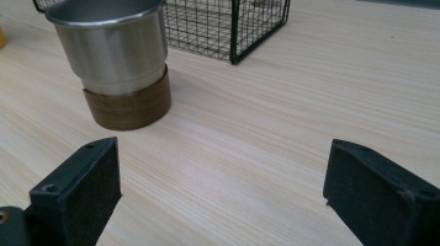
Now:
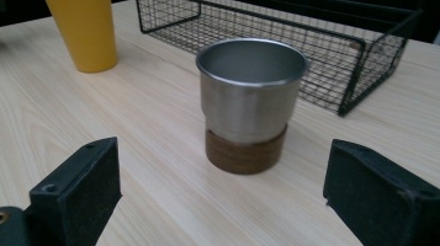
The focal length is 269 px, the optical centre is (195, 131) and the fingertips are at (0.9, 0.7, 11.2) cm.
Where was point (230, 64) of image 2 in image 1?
[90, 12]
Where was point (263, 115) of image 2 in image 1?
[133, 56]
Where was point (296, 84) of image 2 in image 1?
[155, 15]
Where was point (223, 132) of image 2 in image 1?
[102, 87]
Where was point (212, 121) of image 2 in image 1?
[85, 78]
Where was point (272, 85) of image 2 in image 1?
[130, 18]
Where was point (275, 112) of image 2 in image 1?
[146, 51]
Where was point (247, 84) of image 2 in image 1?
[103, 22]
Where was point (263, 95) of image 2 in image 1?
[125, 33]
